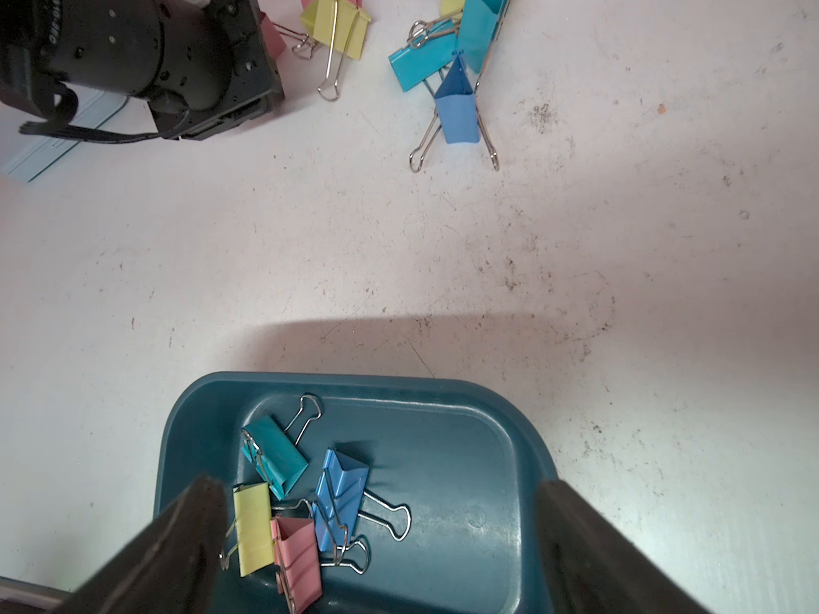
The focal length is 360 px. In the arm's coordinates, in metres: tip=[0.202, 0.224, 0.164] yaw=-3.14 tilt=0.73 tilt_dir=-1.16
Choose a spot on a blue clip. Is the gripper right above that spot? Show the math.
Blue clip: at (453, 96)
Spot straight below the gripper: (465, 426)
Error right in the picture ≈ 0.004 m
Error up in the picture ≈ 0.197 m
Picture right, in the arm's axes = (cos(yaw), sin(yaw)) = (cos(-3.14), sin(-3.14)) = (-1.000, -0.002)
Picture up, in the arm's axes = (-sin(yaw), cos(yaw)) = (0.002, -1.000)
Move = error right * picture right + error up * picture up = 0.004 * (-1.000, -0.002) + 0.197 * (0.002, -1.000) = (-0.004, -0.197) m
New position = tip + move = (0.202, 0.224) + (-0.004, -0.197) = (0.198, 0.027) m
Distance to move = sqrt((-0.004)^2 + (-0.197)^2) = 0.197 m
Lined up (within 0.02 m)? 0.197 >= 0.02, so no
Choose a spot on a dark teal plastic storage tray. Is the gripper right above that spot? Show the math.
Dark teal plastic storage tray: at (457, 456)
Spot straight below the gripper: (465, 426)
Error right in the picture ≈ -0.006 m
Error up in the picture ≈ -0.019 m
Picture right, in the arm's axes = (cos(yaw), sin(yaw)) = (cos(-3.14), sin(-3.14)) = (-1.000, -0.002)
Picture up, in the arm's axes = (-sin(yaw), cos(yaw)) = (0.002, -1.000)
Move = error right * picture right + error up * picture up = -0.006 * (-1.000, -0.002) + (-0.019) * (0.002, -1.000) = (0.006, 0.019) m
New position = tip + move = (0.202, 0.224) + (0.006, 0.019) = (0.208, 0.243) m
Distance to move = sqrt(0.006^2 + 0.019^2) = 0.01992 m
Lined up (within 0.02 m)? 0.01992 < 0.02, so yes
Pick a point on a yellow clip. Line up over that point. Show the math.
Yellow clip: at (316, 17)
Spot straight below the gripper: (465, 426)
Error right in the picture ≈ -0.101 m
Error up in the picture ≈ 0.288 m
Picture right, in the arm's axes = (cos(yaw), sin(yaw)) = (cos(-3.14), sin(-3.14)) = (-1.000, -0.002)
Picture up, in the arm's axes = (-sin(yaw), cos(yaw)) = (0.002, -1.000)
Move = error right * picture right + error up * picture up = -0.101 * (-1.000, -0.002) + 0.288 * (0.002, -1.000) = (0.102, -0.288) m
New position = tip + move = (0.202, 0.224) + (0.102, -0.288) = (0.304, -0.064) m
Distance to move = sqrt(0.102^2 + (-0.288)^2) = 0.306 m
Lined up already (within 0.02 m)? 0.306 >= 0.02, so no
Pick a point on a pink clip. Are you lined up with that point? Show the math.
Pink clip: at (295, 545)
Spot straight below the gripper: (465, 426)
Error right in the picture ≈ -0.117 m
Error up in the picture ≈ -0.079 m
Picture right, in the arm's axes = (cos(yaw), sin(yaw)) = (cos(-3.14), sin(-3.14)) = (-1.000, -0.002)
Picture up, in the arm's axes = (-sin(yaw), cos(yaw)) = (0.002, -1.000)
Move = error right * picture right + error up * picture up = -0.117 * (-1.000, -0.002) + (-0.079) * (0.002, -1.000) = (0.117, 0.079) m
New position = tip + move = (0.202, 0.224) + (0.117, 0.079) = (0.319, 0.303) m
Distance to move = sqrt(0.117^2 + 0.079^2) = 0.141 m
Lined up (within 0.02 m)? 0.141 >= 0.02, so no
